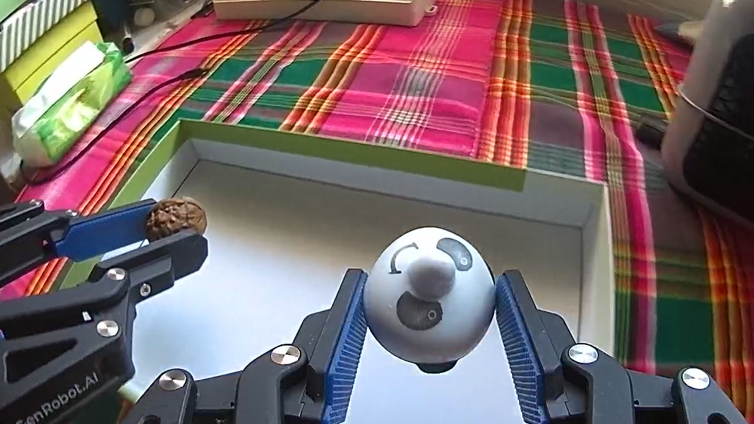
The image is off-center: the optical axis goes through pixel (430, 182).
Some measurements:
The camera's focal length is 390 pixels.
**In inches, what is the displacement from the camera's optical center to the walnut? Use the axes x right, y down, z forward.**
(-4.2, 0.6, 5.4)

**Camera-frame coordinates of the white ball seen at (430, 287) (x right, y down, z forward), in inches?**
(0.0, 1.1, 4.1)

